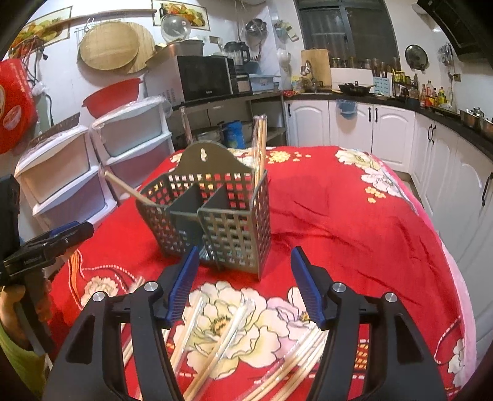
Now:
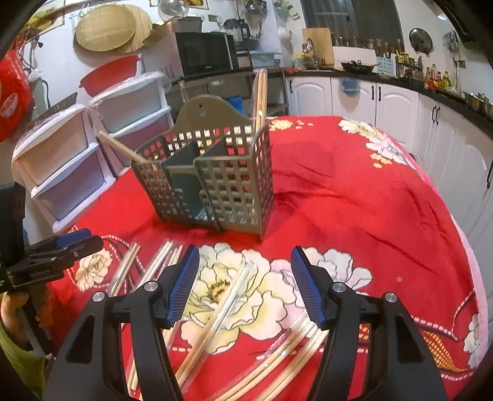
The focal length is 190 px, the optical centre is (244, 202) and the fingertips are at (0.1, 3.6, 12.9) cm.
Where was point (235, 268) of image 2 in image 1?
[236, 305]
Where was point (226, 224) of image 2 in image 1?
[226, 264]
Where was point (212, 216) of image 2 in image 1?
[213, 256]
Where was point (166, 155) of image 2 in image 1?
[169, 195]
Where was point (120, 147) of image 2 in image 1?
[125, 187]
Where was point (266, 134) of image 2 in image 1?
[265, 182]
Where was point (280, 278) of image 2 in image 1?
[275, 315]
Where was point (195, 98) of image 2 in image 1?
[197, 142]
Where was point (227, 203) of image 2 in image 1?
[228, 247]
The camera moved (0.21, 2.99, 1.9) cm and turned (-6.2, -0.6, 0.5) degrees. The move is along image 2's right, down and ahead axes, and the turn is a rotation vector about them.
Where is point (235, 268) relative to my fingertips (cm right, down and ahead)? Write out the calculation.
Match in image 1: (236, 305)
Lens distortion: too large to triangulate
Estimated depth ~ 20.0 cm
Right of the camera ~ -1.0 cm
Down from the camera ~ 7.3 cm
Offset = (right, down, depth) - fingertips = (-1.0, 7.3, 20.0) - (0.1, 3.6, 12.9) = (-1.1, 3.7, 7.1) cm
If I closed now, would that point be between the fingertips? no
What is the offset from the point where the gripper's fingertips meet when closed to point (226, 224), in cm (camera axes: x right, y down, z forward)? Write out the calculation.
Match in image 1: (226, 264)
Lens distortion: too large to triangulate
Estimated depth ~ 23.8 cm
Right of the camera = (x - centre x) * depth / focal length = (226 - 244) * 23.8 / 190 = -2.3 cm
Down from the camera = (y - centre y) * depth / focal length = (224 - 202) * 23.8 / 190 = 2.8 cm
Offset = (right, down, depth) - fingertips = (-2.3, 2.8, 23.8) - (0.1, 3.6, 12.9) = (-2.4, -0.8, 10.9) cm
If I closed now, would that point be between the fingertips? no
